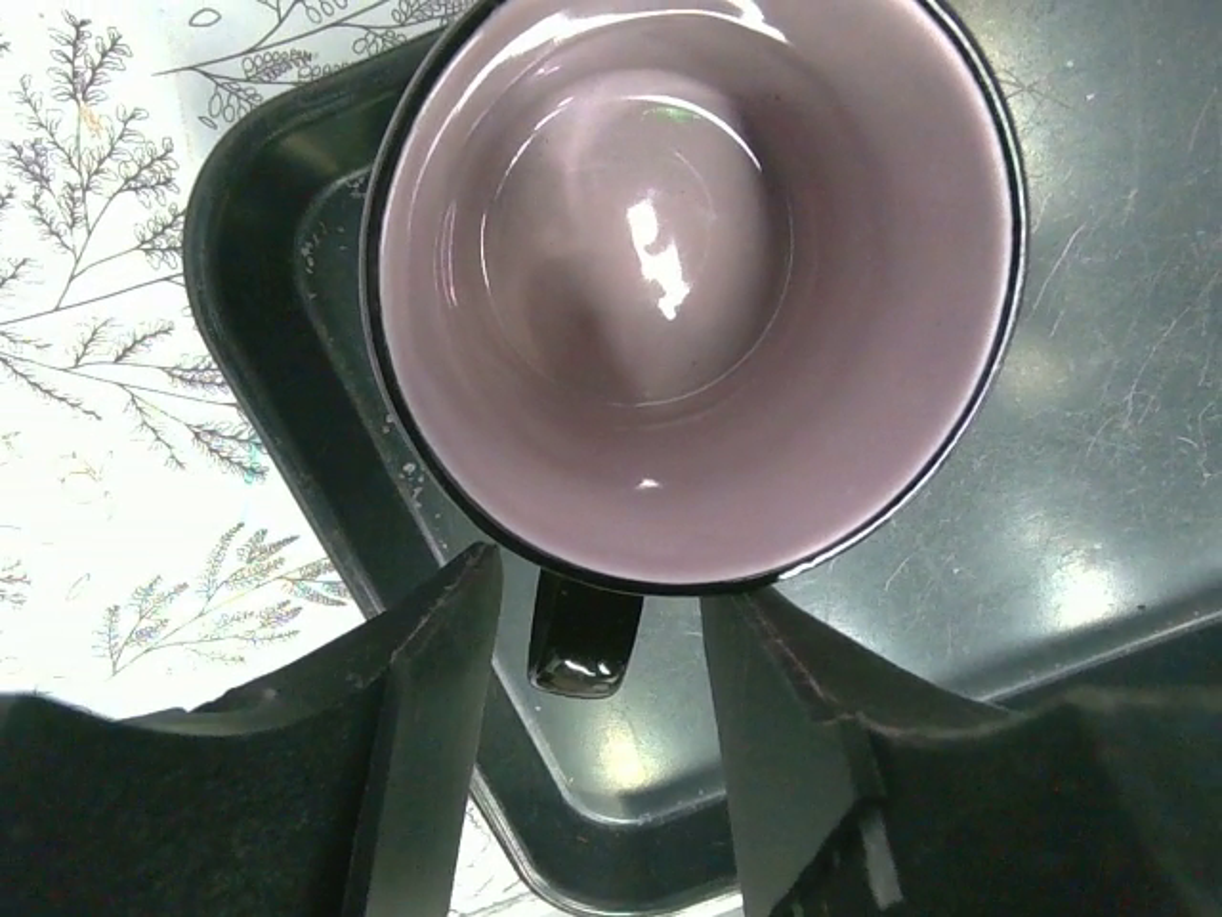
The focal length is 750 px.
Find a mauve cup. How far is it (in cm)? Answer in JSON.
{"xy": [694, 253], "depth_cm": 15.3}
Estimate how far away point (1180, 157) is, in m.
0.182
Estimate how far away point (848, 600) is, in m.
0.221
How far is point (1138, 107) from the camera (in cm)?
17.7
